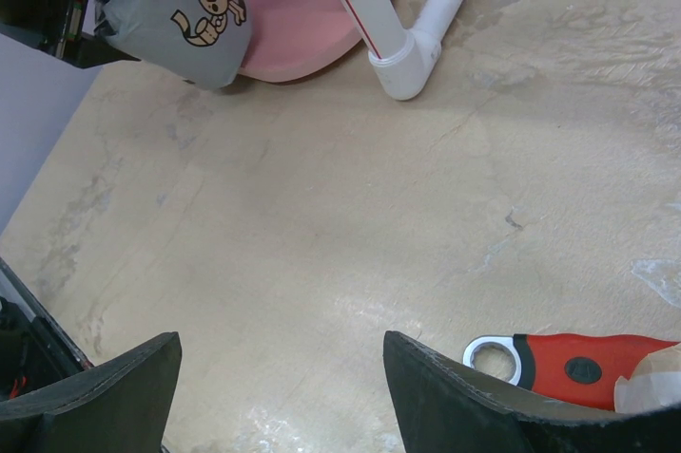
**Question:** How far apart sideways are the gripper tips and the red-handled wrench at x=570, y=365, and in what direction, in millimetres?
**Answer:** 141 millimetres to the right

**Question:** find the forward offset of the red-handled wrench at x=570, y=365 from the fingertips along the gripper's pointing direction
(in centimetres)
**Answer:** ~1.8 centimetres

